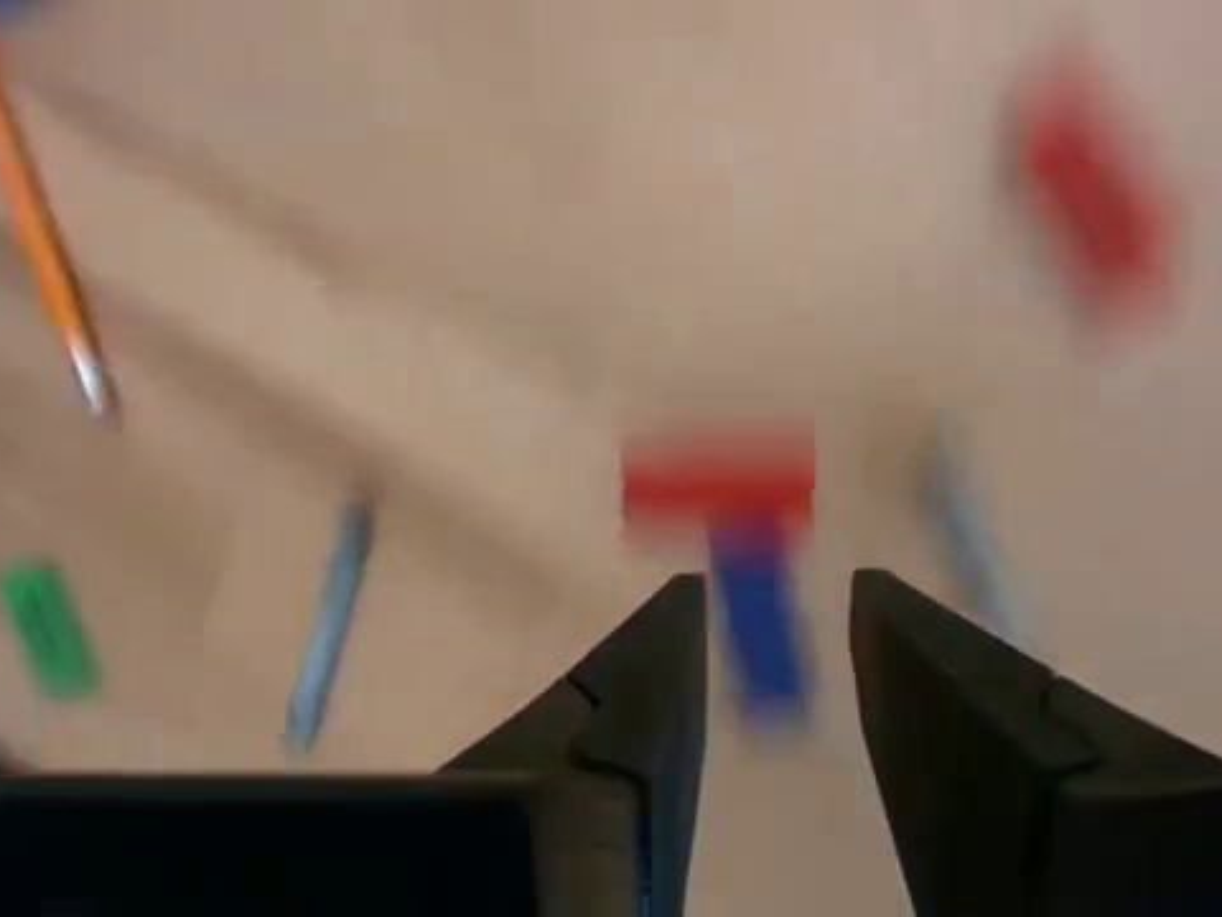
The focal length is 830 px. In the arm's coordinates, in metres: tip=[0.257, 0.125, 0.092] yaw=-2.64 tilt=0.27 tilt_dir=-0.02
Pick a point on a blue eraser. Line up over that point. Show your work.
Blue eraser: pixel (747, 551)
Spot straight below the gripper: (836, 444)
Offset right in the picture: about -0.022 m
Offset up in the picture: about -0.029 m
Picture right, in the arm's axes = (cos(yaw), sin(yaw)) = (cos(-2.64), sin(-2.64)) = (-0.877, -0.481)
Picture up, in the arm's axes = (-sin(yaw), cos(yaw)) = (0.481, -0.877)
Move = offset right * picture right + offset up * picture up = -0.022 * (-0.877, -0.481) + (-0.029) * (0.481, -0.877) = (0.005, 0.036) m
Target = tip + move = (0.257, 0.125) + (0.005, 0.036) = (0.262, 0.161) m
Length of the move = sqrt(0.005^2 + 0.036^2) = 0.036 m
Lined up before the move (within 0.02 m)? 0.036 >= 0.02, so no
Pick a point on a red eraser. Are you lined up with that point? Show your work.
Red eraser: pixel (1085, 169)
Spot straight below the gripper: (836, 444)
Offset right in the picture: about 0.054 m
Offset up in the picture: about 0.066 m
Picture right, in the arm's axes = (cos(yaw), sin(yaw)) = (cos(-2.64), sin(-2.64)) = (-0.877, -0.481)
Picture up, in the arm's axes = (-sin(yaw), cos(yaw)) = (0.481, -0.877)
Move = offset right * picture right + offset up * picture up = 0.054 * (-0.877, -0.481) + 0.066 * (0.481, -0.877) = (-0.016, -0.084) m
Target = tip + move = (0.257, 0.125) + (-0.016, -0.084) = (0.241, 0.041) m
Length of the move = sqrt((-0.016)^2 + (-0.084)^2) = 0.086 m
Lined up (within 0.02 m)? 0.086 >= 0.02, so no
